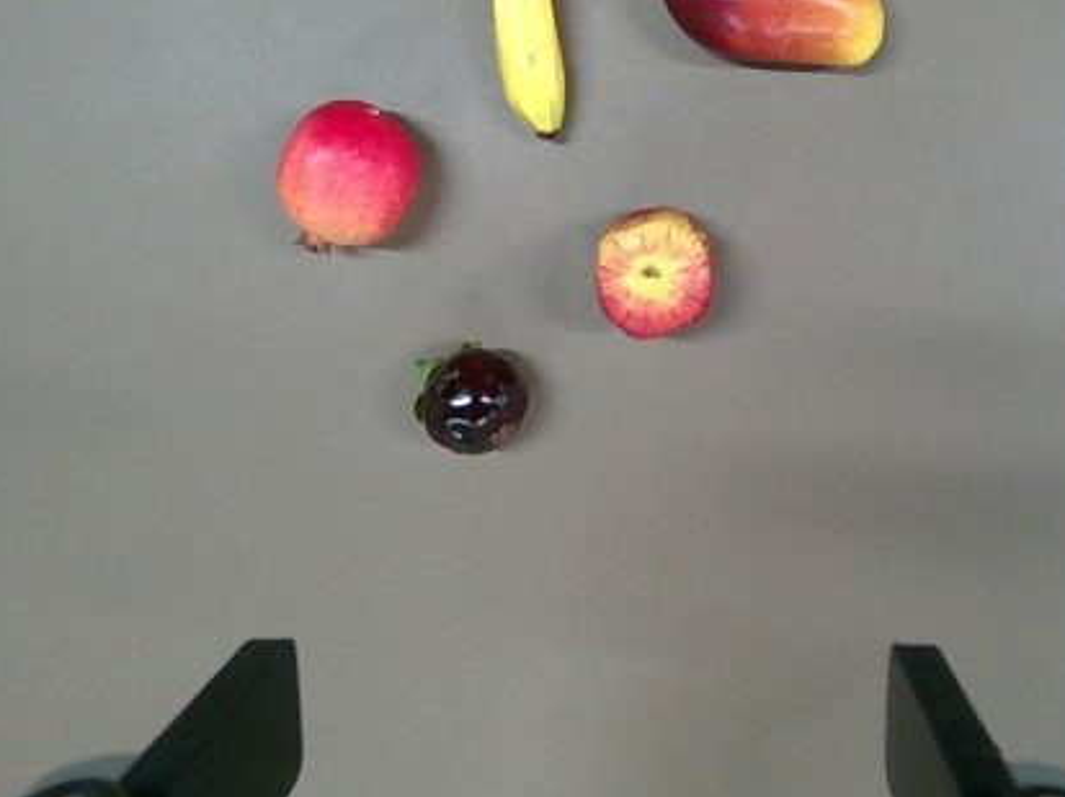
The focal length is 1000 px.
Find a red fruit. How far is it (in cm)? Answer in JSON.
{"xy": [346, 179], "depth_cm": 52.3}
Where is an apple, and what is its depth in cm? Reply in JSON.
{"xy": [656, 274], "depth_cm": 52.7}
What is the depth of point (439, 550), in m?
0.615
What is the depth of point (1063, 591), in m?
0.604
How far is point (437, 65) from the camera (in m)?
0.578
